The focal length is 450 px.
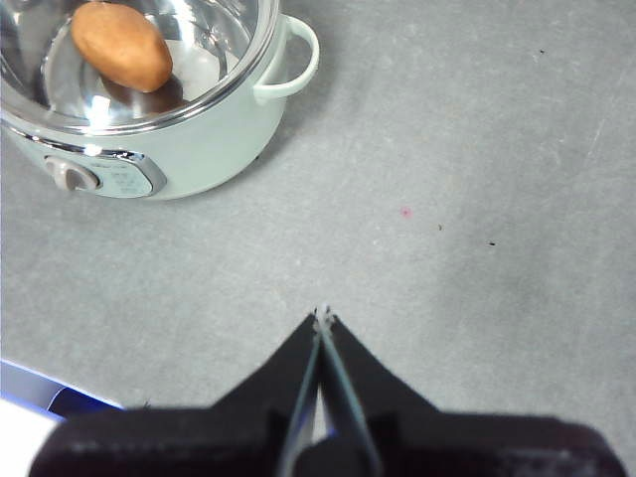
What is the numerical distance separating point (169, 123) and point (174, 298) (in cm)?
16.8

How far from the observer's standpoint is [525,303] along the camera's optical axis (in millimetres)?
429

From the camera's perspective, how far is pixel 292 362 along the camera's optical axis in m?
0.10

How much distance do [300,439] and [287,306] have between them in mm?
325

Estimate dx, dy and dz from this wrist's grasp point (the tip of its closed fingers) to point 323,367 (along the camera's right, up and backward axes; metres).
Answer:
(0.000, -0.007, 0.021)

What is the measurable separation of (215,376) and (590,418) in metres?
0.34

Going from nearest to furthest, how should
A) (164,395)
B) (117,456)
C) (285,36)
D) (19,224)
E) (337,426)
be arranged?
(117,456) → (337,426) → (285,36) → (164,395) → (19,224)

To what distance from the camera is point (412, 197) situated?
0.45 metres

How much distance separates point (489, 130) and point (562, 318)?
0.20m

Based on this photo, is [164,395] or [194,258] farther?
[194,258]

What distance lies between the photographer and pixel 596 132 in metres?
0.49

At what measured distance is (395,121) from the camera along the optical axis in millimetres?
478

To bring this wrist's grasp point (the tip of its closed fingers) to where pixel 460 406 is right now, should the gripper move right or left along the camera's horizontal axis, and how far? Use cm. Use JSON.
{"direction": "right", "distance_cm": 11.9}

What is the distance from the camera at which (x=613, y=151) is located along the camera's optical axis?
486mm

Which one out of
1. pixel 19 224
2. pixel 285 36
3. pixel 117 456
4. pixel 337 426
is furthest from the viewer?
pixel 19 224

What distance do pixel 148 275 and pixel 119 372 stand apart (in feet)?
0.28

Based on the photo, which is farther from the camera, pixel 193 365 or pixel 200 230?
pixel 200 230

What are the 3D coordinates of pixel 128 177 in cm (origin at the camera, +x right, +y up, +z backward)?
(-15.1, 4.6, -34.4)

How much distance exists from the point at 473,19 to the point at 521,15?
59 mm

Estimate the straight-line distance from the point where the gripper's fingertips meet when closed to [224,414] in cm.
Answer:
7.8

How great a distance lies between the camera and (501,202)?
0.46 meters

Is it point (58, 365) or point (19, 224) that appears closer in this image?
point (58, 365)

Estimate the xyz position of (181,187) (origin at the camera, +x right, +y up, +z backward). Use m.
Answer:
(-0.125, 0.043, -0.388)

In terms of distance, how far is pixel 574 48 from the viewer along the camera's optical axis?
0.52 m

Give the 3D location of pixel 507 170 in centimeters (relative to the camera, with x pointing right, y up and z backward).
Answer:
(19.0, 7.0, -47.0)

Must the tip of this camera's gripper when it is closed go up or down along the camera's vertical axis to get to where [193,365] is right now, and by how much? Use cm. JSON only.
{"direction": "down", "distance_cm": 8.6}

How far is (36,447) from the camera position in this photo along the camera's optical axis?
1.192 ft
